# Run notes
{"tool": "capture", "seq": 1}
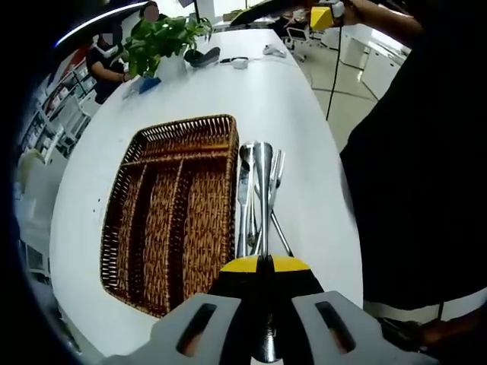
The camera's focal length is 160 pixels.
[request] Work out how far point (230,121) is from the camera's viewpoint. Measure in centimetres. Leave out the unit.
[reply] 29
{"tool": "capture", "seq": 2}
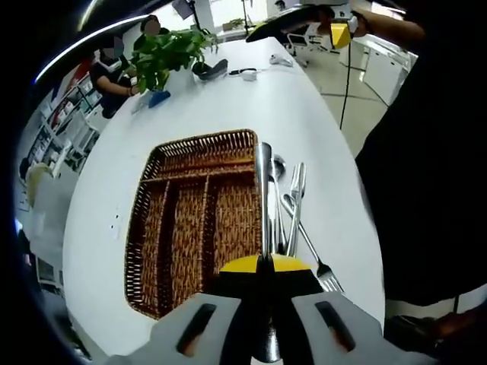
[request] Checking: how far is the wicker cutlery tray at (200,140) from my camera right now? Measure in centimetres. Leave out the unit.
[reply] 32
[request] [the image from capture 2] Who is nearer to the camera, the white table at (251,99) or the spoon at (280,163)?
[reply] spoon
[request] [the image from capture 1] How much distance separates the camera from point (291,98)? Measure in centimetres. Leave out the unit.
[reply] 38
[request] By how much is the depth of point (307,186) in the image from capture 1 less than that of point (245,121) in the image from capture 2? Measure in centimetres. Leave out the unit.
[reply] 12
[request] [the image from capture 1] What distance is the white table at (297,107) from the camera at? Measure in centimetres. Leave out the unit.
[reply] 36
